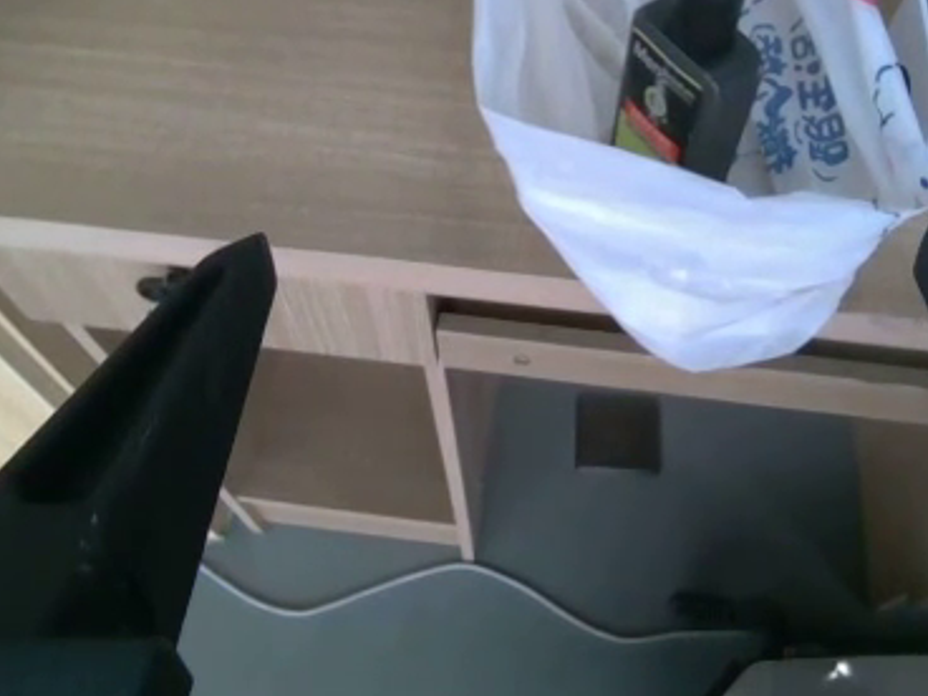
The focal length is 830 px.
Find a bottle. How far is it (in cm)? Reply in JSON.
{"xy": [692, 76], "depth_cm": 37.7}
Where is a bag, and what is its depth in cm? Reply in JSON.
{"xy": [719, 263], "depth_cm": 35.4}
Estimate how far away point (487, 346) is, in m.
0.532
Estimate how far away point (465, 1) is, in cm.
54.4
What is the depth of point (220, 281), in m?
0.114
